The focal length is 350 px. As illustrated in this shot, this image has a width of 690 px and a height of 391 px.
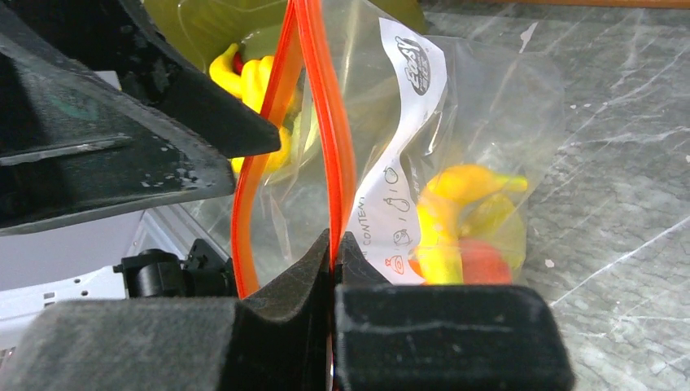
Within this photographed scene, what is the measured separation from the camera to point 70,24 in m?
0.152

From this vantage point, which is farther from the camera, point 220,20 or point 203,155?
point 220,20

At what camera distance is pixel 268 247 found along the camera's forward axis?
49.6cm

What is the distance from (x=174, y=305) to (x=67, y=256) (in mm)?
800

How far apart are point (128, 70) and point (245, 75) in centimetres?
28.2

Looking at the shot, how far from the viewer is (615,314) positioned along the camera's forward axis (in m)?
0.283

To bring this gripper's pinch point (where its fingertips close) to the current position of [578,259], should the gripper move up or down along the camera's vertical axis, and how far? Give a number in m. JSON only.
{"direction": "down", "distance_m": 0.038}

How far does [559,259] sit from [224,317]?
0.344 m

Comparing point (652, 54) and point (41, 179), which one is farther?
point (652, 54)

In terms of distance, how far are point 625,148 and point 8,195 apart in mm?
394

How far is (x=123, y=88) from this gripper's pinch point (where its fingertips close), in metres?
0.129

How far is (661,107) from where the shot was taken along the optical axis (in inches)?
11.35

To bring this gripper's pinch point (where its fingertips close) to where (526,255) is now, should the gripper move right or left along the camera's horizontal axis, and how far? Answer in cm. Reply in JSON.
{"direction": "right", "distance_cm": 16.8}

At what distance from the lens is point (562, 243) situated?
1.020 ft

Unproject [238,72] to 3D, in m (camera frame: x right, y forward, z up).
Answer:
(-0.177, 0.550, 0.190)

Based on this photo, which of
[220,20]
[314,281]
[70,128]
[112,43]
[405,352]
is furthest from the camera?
[220,20]

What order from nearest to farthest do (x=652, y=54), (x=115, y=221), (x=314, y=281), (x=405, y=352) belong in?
1. (x=405, y=352)
2. (x=314, y=281)
3. (x=652, y=54)
4. (x=115, y=221)

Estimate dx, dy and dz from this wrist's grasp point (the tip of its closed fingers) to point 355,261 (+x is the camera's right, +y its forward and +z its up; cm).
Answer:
(0.7, -4.5, -0.1)

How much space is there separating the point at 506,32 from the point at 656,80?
14.0cm

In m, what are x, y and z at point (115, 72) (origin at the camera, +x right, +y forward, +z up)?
(-0.114, 0.169, 0.058)

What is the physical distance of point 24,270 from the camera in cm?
60.0

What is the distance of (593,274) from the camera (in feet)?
0.968

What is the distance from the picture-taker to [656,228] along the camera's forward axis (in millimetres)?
278

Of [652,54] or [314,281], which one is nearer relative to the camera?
[314,281]

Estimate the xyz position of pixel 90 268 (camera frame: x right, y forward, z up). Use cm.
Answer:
(-50.9, 68.2, -14.5)

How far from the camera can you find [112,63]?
168mm

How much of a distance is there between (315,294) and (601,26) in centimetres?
38.2
